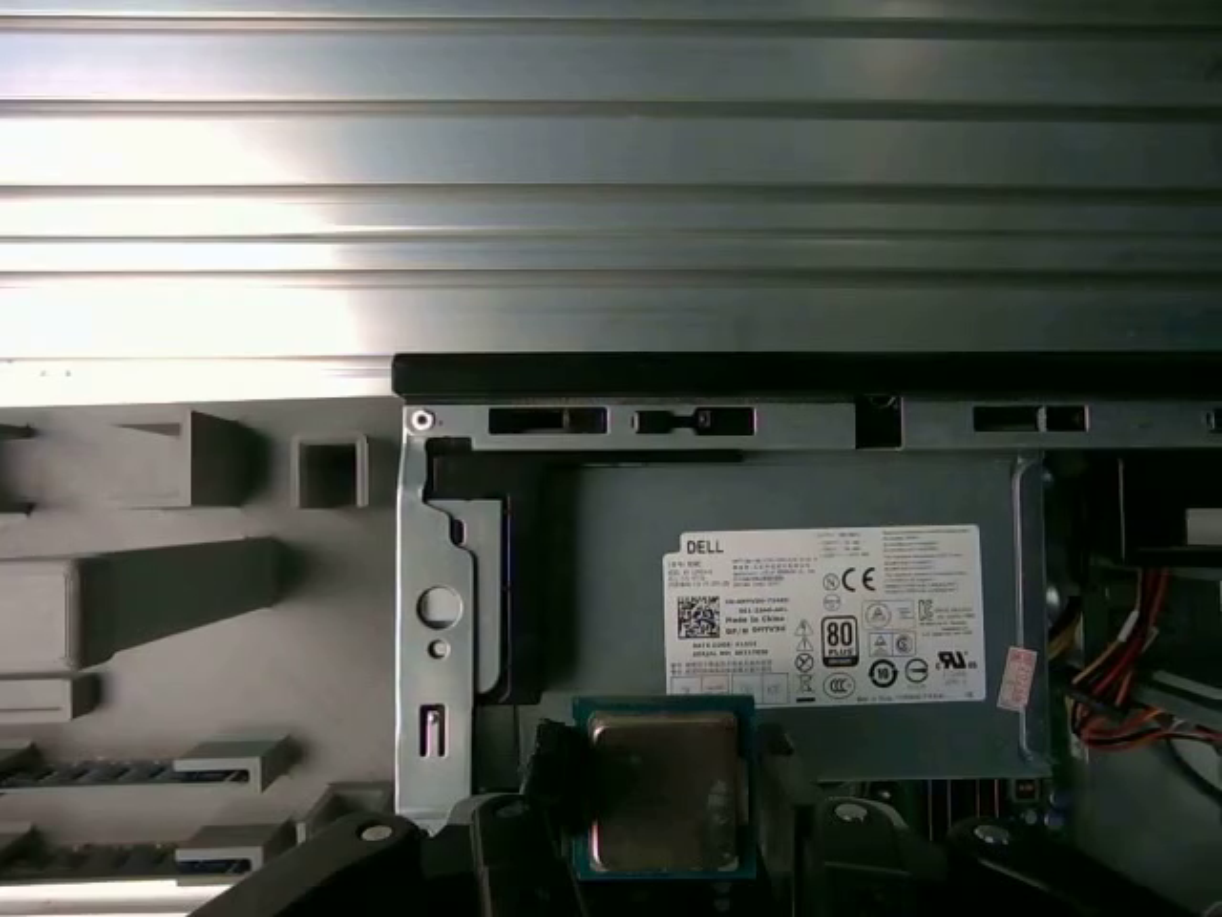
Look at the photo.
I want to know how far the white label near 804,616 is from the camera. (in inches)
7.1 in.
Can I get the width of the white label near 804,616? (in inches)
1.6 in.
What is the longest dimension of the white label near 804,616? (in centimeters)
7.6 cm.
